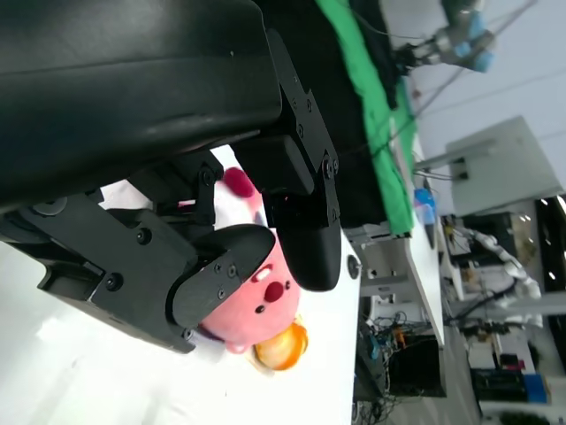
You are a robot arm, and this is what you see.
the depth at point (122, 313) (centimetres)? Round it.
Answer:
8 cm
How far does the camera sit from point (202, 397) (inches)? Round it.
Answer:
14 in
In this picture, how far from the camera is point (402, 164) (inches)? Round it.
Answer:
46 in
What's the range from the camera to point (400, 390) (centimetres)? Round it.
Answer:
254 cm
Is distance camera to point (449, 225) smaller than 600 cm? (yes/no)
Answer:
yes
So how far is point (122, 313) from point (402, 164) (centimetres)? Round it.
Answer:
119 cm
